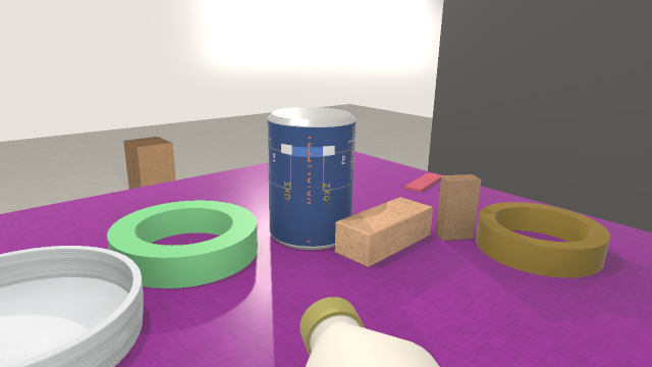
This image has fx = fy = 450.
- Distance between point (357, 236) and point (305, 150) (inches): 3.1
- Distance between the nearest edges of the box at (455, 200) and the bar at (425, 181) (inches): 4.5
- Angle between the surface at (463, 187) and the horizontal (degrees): 90
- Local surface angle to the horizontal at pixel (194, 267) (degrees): 90
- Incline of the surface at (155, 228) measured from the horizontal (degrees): 90
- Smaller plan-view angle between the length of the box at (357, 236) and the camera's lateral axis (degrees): 46
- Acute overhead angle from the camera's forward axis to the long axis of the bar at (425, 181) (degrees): 34
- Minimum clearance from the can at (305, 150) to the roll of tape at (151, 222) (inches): 0.5
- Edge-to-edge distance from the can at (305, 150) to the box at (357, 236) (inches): 0.2
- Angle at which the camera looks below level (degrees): 18
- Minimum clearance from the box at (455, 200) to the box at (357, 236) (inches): 0.2
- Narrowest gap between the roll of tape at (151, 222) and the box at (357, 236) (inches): 2.5
